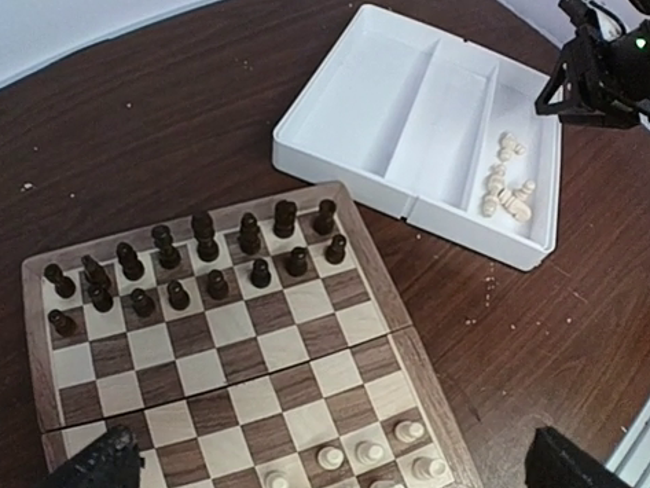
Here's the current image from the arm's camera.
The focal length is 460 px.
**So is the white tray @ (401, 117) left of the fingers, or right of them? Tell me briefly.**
Confirmed: right.

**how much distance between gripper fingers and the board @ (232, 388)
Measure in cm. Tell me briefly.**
Looks like 22.8 centimeters.

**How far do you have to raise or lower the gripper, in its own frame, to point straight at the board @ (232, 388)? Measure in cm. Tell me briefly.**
The gripper should go 14.4 centimeters down.

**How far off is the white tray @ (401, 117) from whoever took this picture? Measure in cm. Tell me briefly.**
It's roughly 49.5 centimeters from the lens.

